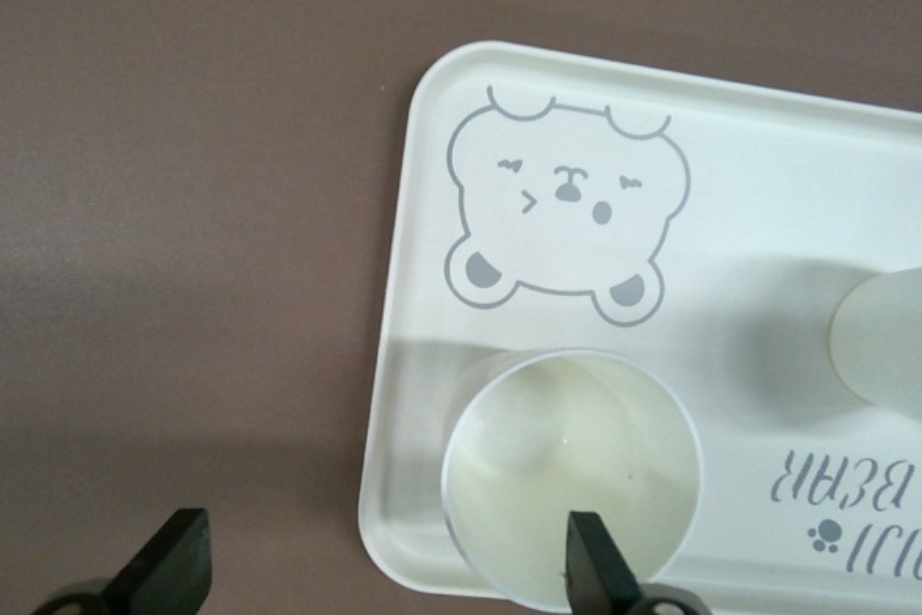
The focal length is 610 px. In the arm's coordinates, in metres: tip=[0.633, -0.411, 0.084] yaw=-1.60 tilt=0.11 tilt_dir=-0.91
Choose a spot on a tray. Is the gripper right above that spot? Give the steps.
Tray: at (734, 168)
Going straight down, the gripper lands at: (384, 464)
Gap right in the picture ≈ 0.151 m
Gap up in the picture ≈ 0.120 m
Picture right, in the arm's axes = (cos(yaw), sin(yaw)) = (cos(-1.60), sin(-1.60)) = (-0.029, -1.000)
Picture up, in the arm's axes = (-sin(yaw), cos(yaw)) = (1.000, -0.029)
Move = gap right × picture right + gap up × picture up = 0.151 × (-0.029, -1.000) + 0.120 × (1.000, -0.029) = (0.116, -0.154) m
Target = tip + move = (0.633, -0.411) + (0.116, -0.154) = (0.749, -0.565) m
Distance to move = √(0.116² + (-0.154)²) = 0.193 m
Lined up (within 0.02 m)? 0.193 ≥ 0.02, so no
